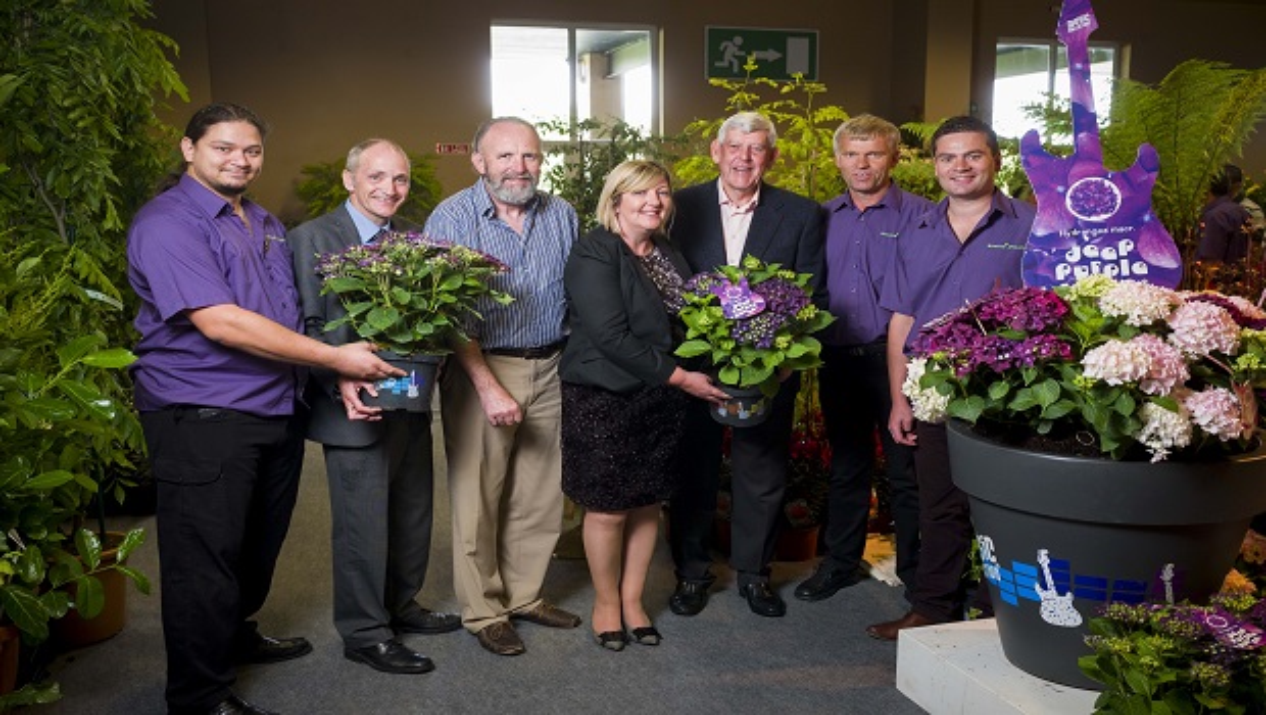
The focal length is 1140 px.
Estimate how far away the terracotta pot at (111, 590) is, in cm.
347.9
